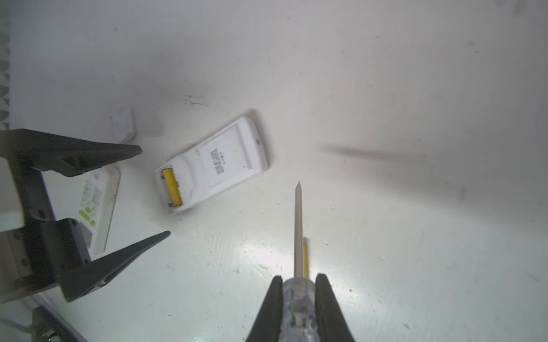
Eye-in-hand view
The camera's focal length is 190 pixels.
Distance to the point at (x=157, y=321) exceeds distance to the point at (x=375, y=59) by how much?
That's about 4.3 in.

How far is the point at (x=503, y=56) from where the picture was taken?
5.1 in from the camera.

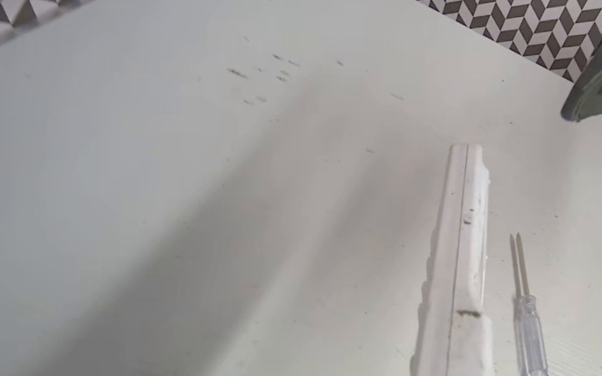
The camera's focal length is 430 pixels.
Distance to the point at (x=353, y=39) exceeds distance to the point at (x=16, y=177) by how much?
That's about 6.8 in.

How far is the point at (x=358, y=4) from where the picture was taken?
24.5 in from the camera.

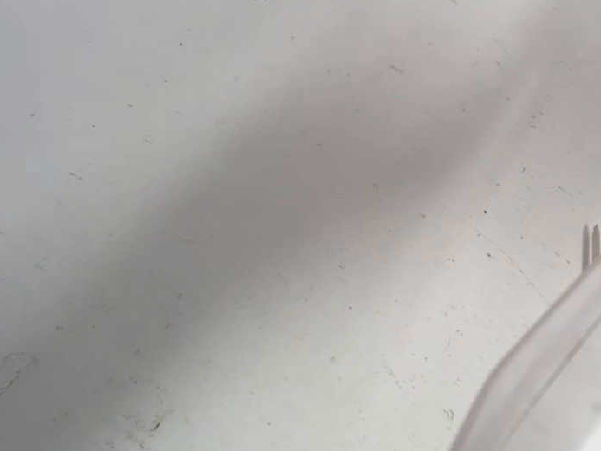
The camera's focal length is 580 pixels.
Distance to the point at (x=27, y=6) exceeds distance to the point at (x=101, y=417) by how much?
That's about 3.8 in.

How far is the point at (x=358, y=389) from where the picture was taken?
11.5 in from the camera.

